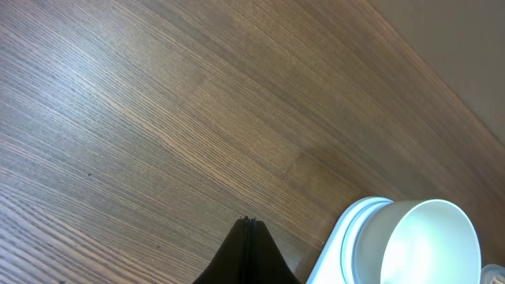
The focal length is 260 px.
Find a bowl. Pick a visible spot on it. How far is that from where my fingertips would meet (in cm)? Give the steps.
Where the fingertips would meet: at (250, 233), depth ≈ 9.5 cm
Bowl: at (416, 248), depth ≈ 36.6 cm
Forward = object depth - fingertip depth = 36.6 - 9.5 = 27.1 cm
Right of the fingertips ≈ 23.6 cm
Down from the fingertips ≈ 11.9 cm
Distance = sqrt(forward^2 + right^2 + down^2) = sqrt(27.1^2 + 23.6^2 + 11.9^2) = 37.9 cm
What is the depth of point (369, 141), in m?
0.406
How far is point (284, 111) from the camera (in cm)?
35.8
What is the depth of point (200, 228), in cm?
30.8
